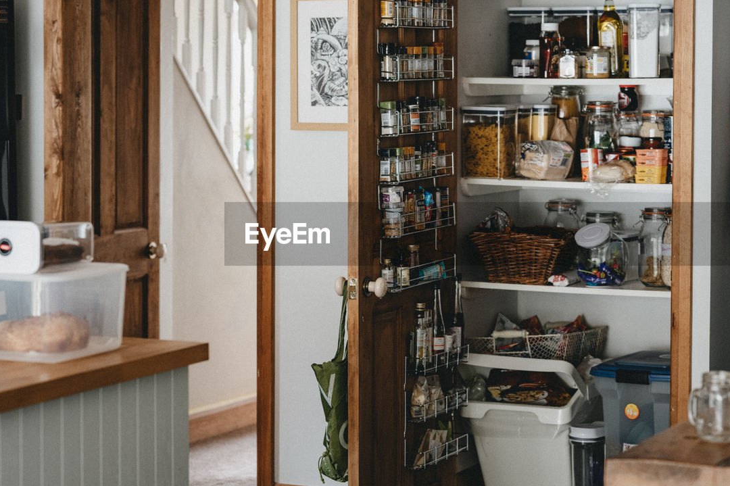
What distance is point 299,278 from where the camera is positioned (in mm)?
3812

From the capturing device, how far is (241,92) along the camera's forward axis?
5.22 metres

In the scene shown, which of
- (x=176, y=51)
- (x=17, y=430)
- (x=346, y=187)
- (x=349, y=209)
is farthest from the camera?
(x=176, y=51)

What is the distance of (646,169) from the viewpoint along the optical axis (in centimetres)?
377

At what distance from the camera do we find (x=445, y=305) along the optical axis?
389cm

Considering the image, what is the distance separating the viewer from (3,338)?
252 cm

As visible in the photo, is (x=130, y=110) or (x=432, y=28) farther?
(x=130, y=110)

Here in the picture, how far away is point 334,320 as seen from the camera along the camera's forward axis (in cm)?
379

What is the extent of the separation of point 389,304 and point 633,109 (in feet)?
4.33

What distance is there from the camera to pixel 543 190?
4.48m

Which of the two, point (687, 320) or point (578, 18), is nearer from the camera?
point (687, 320)

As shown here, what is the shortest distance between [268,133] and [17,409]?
173cm

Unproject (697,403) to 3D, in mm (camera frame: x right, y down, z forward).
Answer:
(562, 271, 1793)

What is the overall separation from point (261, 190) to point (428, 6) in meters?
0.88

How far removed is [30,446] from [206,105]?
2.84 meters

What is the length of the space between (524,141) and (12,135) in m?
1.89

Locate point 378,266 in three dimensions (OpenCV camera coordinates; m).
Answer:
(0.04, 0.07, 3.33)

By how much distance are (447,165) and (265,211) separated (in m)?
0.69

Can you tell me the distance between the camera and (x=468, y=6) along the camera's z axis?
403 cm

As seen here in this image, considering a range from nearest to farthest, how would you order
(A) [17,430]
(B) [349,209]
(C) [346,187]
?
(A) [17,430] → (B) [349,209] → (C) [346,187]

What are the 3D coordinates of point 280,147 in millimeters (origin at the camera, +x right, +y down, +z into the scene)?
(-306, -346, 3793)

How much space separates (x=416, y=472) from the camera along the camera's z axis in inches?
147

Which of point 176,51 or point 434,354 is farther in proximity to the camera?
point 176,51
